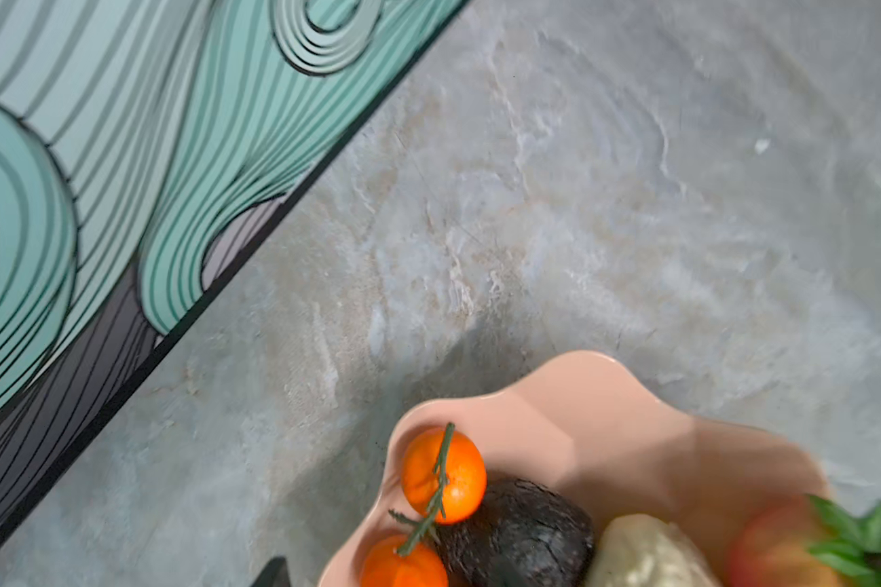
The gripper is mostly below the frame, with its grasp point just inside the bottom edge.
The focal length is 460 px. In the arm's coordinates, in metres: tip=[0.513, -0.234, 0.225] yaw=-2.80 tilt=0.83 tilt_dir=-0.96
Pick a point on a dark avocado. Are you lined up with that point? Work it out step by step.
Dark avocado: at (521, 534)
Where the gripper would land if lowered straight down: (464, 524)
Offset right in the image ≈ 0.026 m
Offset up in the image ≈ -0.004 m
Image right, in the arm's axes = (cos(yaw), sin(yaw)) = (cos(-2.80), sin(-2.80)) = (-0.942, -0.335)
Image up, in the arm's axes = (-sin(yaw), cos(yaw)) = (0.335, -0.942)
Move = offset right · image right + offset up · image up = 0.026 · (-0.942, -0.335) + (-0.004) · (0.335, -0.942) = (-0.026, -0.005) m
New position = tip + move = (0.513, -0.234) + (-0.026, -0.005) = (0.487, -0.239) m
Length of the move = √((-0.026)² + (-0.005)²) = 0.026 m
Lined up (within 0.02 m)? 0.026 ≥ 0.02, so no
